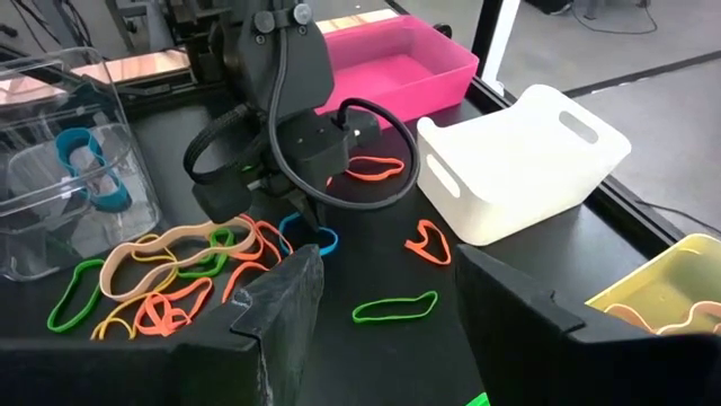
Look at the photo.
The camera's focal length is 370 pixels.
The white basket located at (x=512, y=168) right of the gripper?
yes
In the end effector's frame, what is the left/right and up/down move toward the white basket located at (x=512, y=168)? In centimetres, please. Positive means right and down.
(17.9, 6.7)
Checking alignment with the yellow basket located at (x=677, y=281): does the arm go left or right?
right
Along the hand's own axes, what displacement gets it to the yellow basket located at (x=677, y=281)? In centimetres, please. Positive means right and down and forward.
(29.0, 13.6, 19.8)
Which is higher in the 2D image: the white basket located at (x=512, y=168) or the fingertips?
the white basket located at (x=512, y=168)
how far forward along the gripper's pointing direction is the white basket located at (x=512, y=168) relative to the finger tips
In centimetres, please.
34.5
